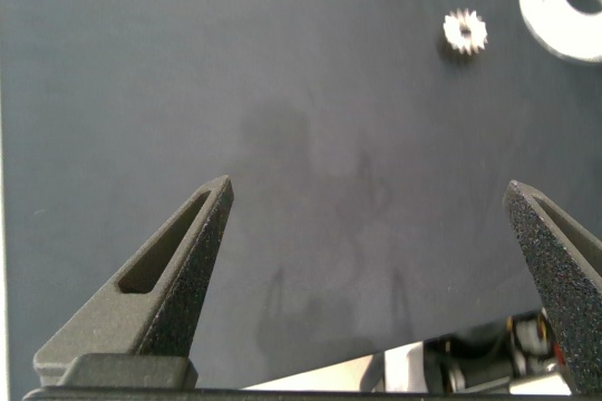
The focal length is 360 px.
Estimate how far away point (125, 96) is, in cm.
34.7
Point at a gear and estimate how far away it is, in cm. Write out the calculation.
Pixel: (464, 26)
Edge pixels: (445, 32), (486, 32)
Span in pixels = 486 - 445 = 41 px
Physical span ≈ 4.2 cm
Depth = focal length · physical span / span in pixels = 360 · 4.2 / 41 = 36.9 cm
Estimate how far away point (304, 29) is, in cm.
37.6
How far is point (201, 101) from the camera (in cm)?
35.1
